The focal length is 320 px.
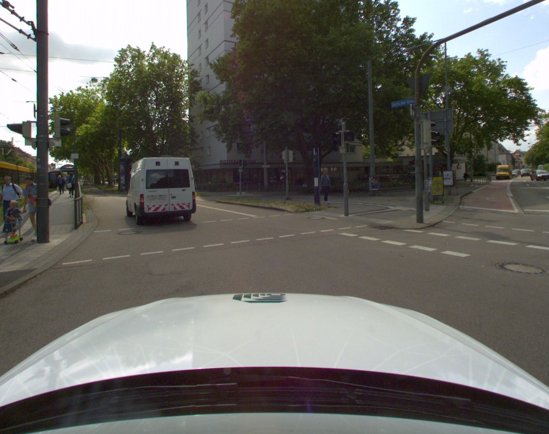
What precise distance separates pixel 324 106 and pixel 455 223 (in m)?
18.7

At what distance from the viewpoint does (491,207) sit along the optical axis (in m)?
14.8

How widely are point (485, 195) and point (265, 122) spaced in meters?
16.3

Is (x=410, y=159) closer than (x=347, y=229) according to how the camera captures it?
No

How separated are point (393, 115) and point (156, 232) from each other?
66.6 feet

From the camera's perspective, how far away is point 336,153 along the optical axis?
174ft

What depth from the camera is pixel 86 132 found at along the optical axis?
145 feet

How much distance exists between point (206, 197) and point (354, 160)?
1377 inches

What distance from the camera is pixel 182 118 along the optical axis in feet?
184

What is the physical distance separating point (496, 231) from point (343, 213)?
5.17m

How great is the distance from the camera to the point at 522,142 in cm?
3901

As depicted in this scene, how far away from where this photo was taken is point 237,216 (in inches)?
521

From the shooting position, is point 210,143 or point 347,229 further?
point 210,143

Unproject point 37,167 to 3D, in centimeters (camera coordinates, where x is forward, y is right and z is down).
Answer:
(759, -594, -119)

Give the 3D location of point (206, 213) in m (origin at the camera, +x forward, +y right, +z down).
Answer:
(14.77, -3.20, -0.20)

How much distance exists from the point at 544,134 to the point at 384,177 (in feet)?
147

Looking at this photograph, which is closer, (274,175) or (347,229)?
(347,229)

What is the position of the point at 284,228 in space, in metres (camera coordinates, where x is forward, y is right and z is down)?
(10.11, 0.26, 0.32)

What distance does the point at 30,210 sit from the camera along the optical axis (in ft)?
26.5

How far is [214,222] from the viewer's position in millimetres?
11454

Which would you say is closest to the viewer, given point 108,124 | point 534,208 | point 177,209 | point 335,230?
point 335,230

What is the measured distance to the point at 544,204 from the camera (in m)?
16.2

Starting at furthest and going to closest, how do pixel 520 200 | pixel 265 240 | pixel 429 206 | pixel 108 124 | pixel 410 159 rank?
pixel 410 159 → pixel 108 124 → pixel 520 200 → pixel 429 206 → pixel 265 240
